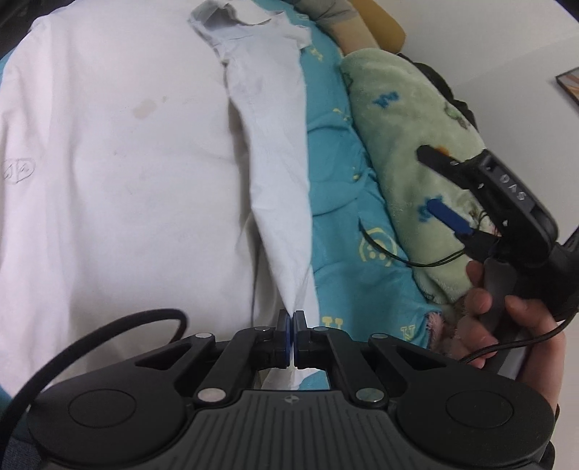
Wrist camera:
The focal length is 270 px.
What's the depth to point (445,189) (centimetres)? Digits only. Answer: 44.8
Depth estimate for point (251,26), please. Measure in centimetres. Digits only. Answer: 33.8
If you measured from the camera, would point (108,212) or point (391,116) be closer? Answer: point (108,212)
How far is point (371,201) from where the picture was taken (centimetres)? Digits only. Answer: 46.3
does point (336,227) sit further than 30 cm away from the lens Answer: yes
